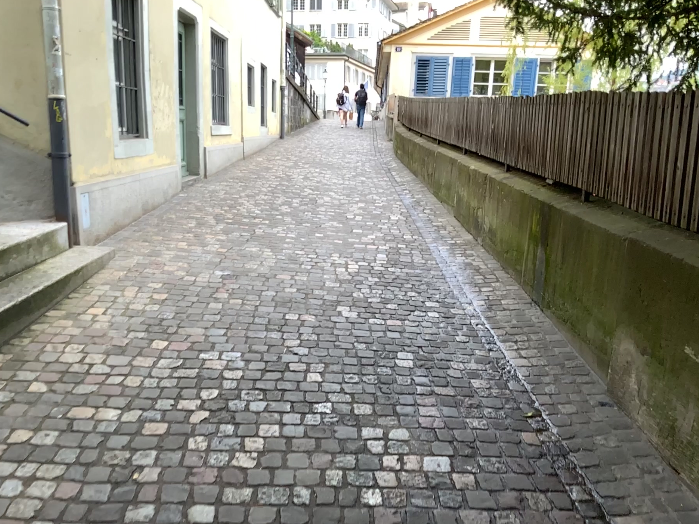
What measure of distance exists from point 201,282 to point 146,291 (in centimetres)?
40

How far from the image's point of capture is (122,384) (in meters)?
2.83

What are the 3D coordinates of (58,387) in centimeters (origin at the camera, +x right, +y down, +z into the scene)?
(-131, 57, 276)

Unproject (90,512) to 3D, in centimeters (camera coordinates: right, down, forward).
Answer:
(-84, 82, 200)

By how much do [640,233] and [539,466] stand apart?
1.12 m

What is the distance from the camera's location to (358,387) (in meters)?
2.97

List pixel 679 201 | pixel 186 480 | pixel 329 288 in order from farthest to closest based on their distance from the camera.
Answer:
pixel 329 288
pixel 679 201
pixel 186 480

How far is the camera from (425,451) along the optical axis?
249 cm

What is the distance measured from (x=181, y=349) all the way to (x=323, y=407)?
926 mm

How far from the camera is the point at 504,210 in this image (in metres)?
4.99

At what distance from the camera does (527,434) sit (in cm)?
267

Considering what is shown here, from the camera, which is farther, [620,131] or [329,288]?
[329,288]

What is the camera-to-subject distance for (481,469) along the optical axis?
2.40m

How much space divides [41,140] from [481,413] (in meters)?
3.79

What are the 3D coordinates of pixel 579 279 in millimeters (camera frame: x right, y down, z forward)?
(1294, 101, 3482)

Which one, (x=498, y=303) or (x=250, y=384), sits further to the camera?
(x=498, y=303)

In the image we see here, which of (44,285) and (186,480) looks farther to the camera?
(44,285)

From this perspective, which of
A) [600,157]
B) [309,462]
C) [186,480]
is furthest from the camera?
[600,157]

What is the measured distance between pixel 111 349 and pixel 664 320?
8.52 feet

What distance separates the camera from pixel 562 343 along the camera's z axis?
3.58 meters

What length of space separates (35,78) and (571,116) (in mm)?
3771

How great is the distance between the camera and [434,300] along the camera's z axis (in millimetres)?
4292

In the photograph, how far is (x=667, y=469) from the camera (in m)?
2.40
